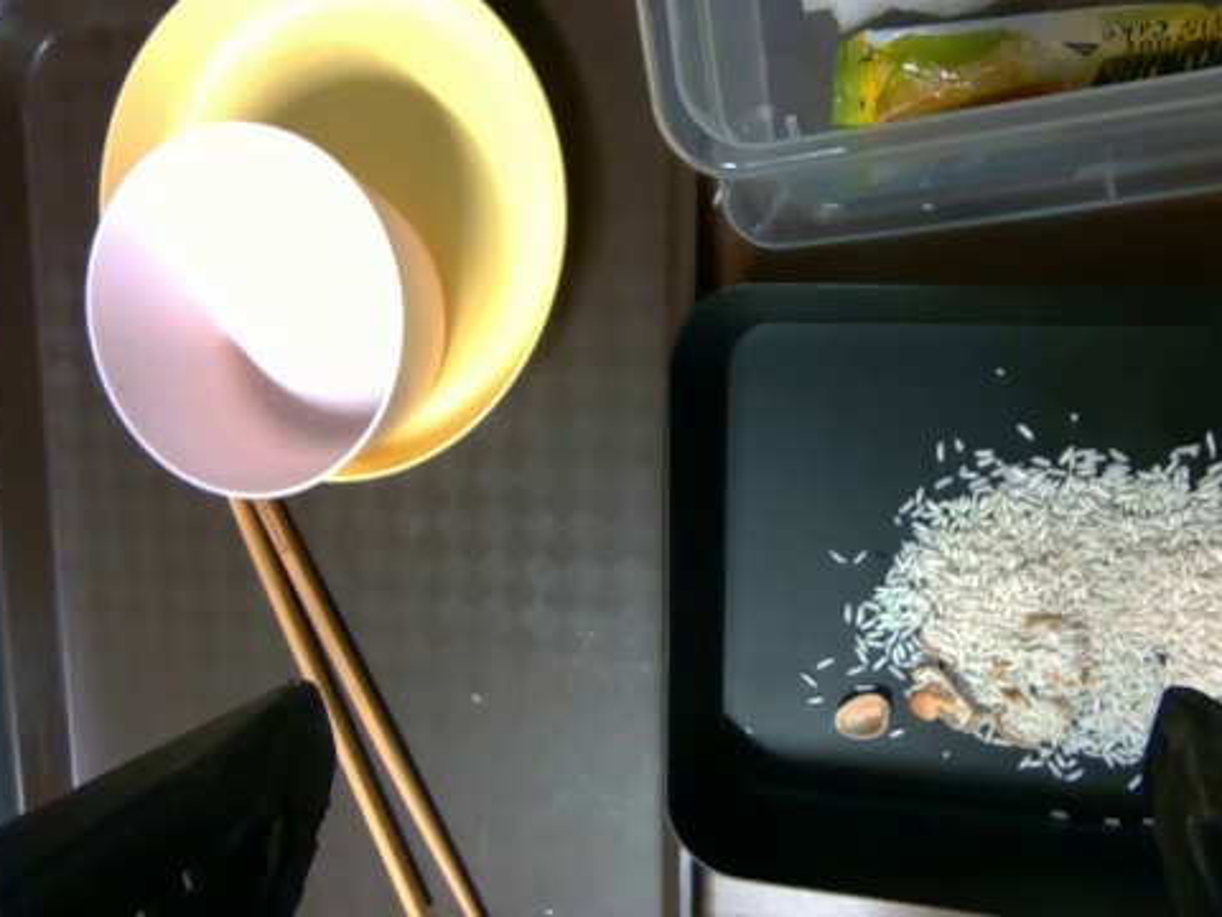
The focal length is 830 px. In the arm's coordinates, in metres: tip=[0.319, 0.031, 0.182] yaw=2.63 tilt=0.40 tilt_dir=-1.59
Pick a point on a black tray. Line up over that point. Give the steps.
Black tray: at (833, 378)
Going straight down, the gripper lands at: (841, 515)
Offset right in the image ≈ -0.004 m
Offset up in the image ≈ 0.046 m
Image right, in the arm's axes = (cos(yaw), sin(yaw)) = (cos(2.63), sin(2.63)) = (-0.872, 0.490)
Image up, in the arm's axes = (-sin(yaw), cos(yaw)) = (-0.490, -0.872)
Move = offset right × image right + offset up × image up = -0.004 × (-0.872, 0.490) + 0.046 × (-0.490, -0.872) = (-0.019, -0.042) m
Target = tip + move = (0.319, 0.031) + (-0.019, -0.042) = (0.300, -0.011) m
Distance to move = √((-0.019)² + (-0.042)²) = 0.046 m
Already lined up (within 0.02 m)? 0.046 ≥ 0.02, so no
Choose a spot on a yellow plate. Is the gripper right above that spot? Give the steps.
Yellow plate: at (393, 77)
Going straight down, the gripper lands at: (841, 515)
Offset right in the image ≈ -0.161 m
Offset up in the image ≈ 0.153 m
Image right, in the arm's axes = (cos(yaw), sin(yaw)) = (cos(2.63), sin(2.63)) = (-0.872, 0.490)
Image up, in the arm's axes = (-sin(yaw), cos(yaw)) = (-0.490, -0.872)
Move = offset right × image right + offset up × image up = -0.161 × (-0.872, 0.490) + 0.153 × (-0.490, -0.872) = (0.065, -0.212) m
Target = tip + move = (0.319, 0.031) + (0.065, -0.212) = (0.384, -0.181) m
Distance to move = √(0.065² + (-0.212)²) = 0.222 m
Lined up (within 0.02 m)? 0.222 ≥ 0.02, so no
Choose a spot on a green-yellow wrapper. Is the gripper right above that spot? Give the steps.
Green-yellow wrapper: at (915, 72)
Going straight down, the gripper lands at: (841, 515)
Offset right in the image ≈ 0.020 m
Offset up in the image ≈ 0.135 m
Image right, in the arm's axes = (cos(yaw), sin(yaw)) = (cos(2.63), sin(2.63)) = (-0.872, 0.490)
Image up, in the arm's axes = (-sin(yaw), cos(yaw)) = (-0.490, -0.872)
Move = offset right × image right + offset up × image up = 0.020 × (-0.872, 0.490) + 0.135 × (-0.490, -0.872) = (-0.084, -0.108) m
Target = tip + move = (0.319, 0.031) + (-0.084, -0.108) = (0.235, -0.077) m
Distance to move = √((-0.084)² + (-0.108)²) = 0.137 m
Lined up (within 0.02 m)? 0.137 ≥ 0.02, so no
